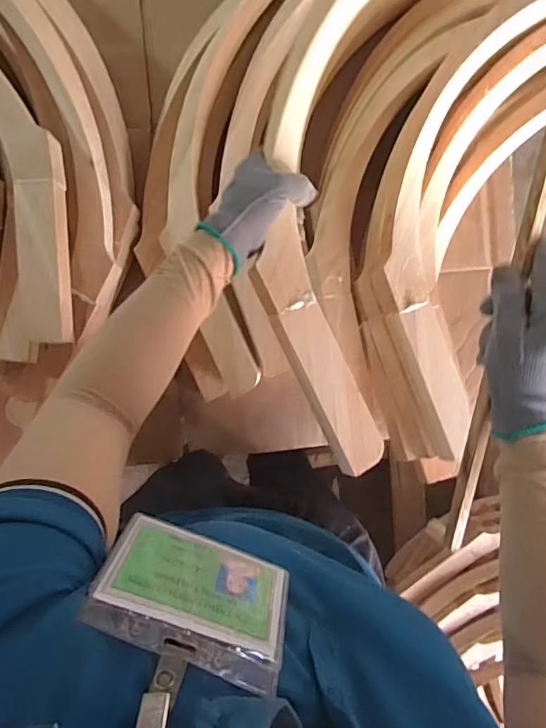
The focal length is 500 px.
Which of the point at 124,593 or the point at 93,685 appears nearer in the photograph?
the point at 93,685

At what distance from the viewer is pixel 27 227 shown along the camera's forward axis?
0.55 m

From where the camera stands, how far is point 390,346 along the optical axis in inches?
23.33

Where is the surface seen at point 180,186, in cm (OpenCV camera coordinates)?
(-11.9, -22.9, 64.0)

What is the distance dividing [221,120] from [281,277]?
0.985 feet

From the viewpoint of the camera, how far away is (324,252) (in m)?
0.62

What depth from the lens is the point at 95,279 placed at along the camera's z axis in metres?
0.61

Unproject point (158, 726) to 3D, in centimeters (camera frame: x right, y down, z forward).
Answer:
(-4.3, 13.5, 18.5)

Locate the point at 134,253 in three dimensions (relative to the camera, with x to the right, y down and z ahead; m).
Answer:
(-0.188, -0.151, 0.674)

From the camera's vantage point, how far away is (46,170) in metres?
0.56

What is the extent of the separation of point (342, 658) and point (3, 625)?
0.576 ft

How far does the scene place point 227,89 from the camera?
2.114 feet

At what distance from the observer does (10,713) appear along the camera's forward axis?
0.18 m

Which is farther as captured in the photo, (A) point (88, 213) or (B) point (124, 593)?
(A) point (88, 213)

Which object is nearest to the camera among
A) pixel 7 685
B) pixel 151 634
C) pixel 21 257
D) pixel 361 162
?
pixel 7 685

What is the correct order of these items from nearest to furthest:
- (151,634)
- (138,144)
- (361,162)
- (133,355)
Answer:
(151,634), (133,355), (361,162), (138,144)

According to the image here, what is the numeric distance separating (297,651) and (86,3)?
0.83 m

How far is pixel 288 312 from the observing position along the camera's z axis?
1.589 ft

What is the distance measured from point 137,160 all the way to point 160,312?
388 millimetres

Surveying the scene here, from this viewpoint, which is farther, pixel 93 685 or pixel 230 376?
pixel 230 376

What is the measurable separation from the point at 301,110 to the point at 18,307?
38.0cm

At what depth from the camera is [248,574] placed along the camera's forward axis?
288mm

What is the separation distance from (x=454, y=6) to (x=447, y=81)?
196mm
